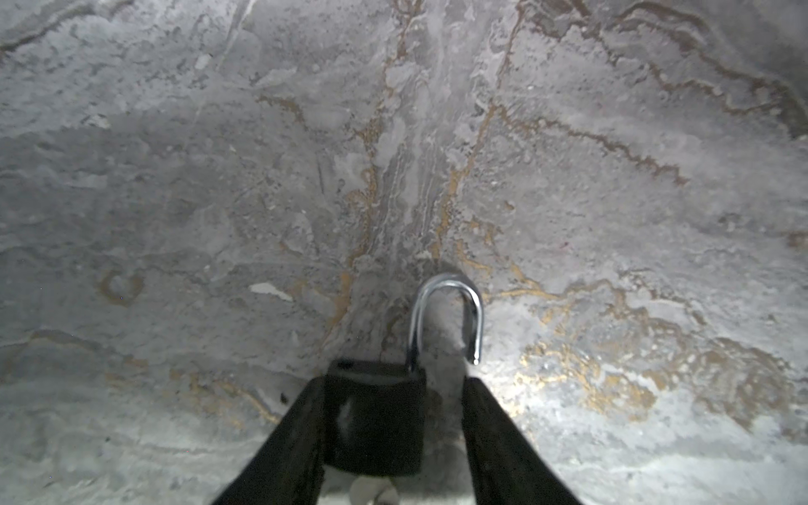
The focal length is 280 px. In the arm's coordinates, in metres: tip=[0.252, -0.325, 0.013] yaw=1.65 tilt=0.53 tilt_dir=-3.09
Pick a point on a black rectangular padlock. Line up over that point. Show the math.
Black rectangular padlock: at (376, 419)
Where the gripper would land: (395, 399)
Gap right in the image ≈ -0.006 m
Gap up in the image ≈ -0.001 m
Image right, in the arm's axes = (cos(yaw), sin(yaw)) = (cos(1.65), sin(1.65)) = (-0.079, 0.997)
Image up, in the arm's axes = (-sin(yaw), cos(yaw)) = (-0.997, -0.079)
Move = gap right × image right + gap up × image up = -0.006 × (-0.079, 0.997) + (-0.001) × (-0.997, -0.079) = (0.001, -0.006) m
New position = tip + move = (0.252, -0.325) + (0.001, -0.006) = (0.253, -0.331) m
Length of the move = √(0.001² + (-0.006)²) = 0.006 m
Already lined up (within 0.02 m)? 0.006 < 0.02, so yes
